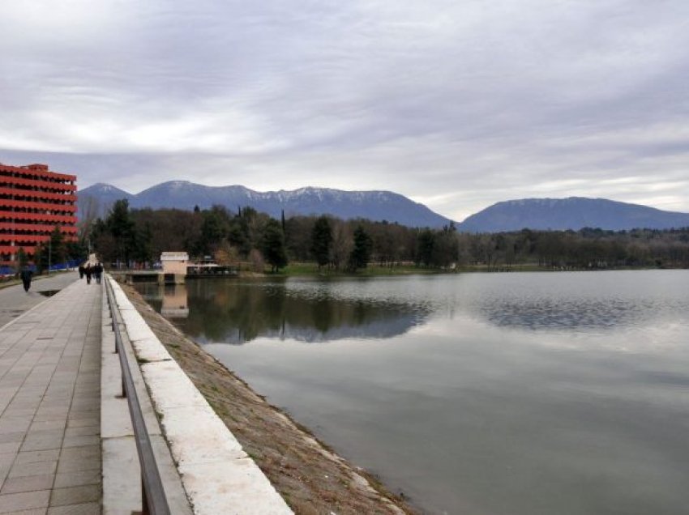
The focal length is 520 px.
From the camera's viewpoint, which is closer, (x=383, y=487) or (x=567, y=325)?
(x=383, y=487)

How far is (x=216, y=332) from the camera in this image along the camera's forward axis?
3231cm

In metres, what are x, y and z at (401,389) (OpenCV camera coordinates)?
(1.94, 4.51, 17.75)

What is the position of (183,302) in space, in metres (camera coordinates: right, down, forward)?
(-16.67, 4.66, 54.09)

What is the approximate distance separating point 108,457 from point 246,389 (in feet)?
36.2

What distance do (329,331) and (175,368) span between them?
21.8 meters

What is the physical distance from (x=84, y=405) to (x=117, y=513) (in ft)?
14.0

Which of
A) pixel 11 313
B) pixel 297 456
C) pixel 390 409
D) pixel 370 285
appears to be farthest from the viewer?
pixel 370 285

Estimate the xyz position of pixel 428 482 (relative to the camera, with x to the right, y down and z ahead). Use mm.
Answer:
(1728, 4632, 10750)

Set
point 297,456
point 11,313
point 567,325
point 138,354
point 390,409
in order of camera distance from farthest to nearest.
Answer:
point 567,325 → point 11,313 → point 390,409 → point 138,354 → point 297,456

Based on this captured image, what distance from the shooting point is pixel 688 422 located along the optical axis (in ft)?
47.8

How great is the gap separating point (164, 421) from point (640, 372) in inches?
779

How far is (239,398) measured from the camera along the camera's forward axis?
1409cm

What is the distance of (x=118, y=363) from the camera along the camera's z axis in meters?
10.4

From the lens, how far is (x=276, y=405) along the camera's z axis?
1612cm

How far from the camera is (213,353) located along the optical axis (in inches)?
991

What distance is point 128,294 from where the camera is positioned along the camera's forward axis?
140 ft

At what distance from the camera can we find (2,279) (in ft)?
181

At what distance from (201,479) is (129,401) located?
3.37 ft

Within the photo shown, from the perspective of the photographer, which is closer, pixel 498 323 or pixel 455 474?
pixel 455 474

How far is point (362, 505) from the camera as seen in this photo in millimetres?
7938

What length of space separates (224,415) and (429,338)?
66.0 ft

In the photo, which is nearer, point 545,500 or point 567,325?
point 545,500
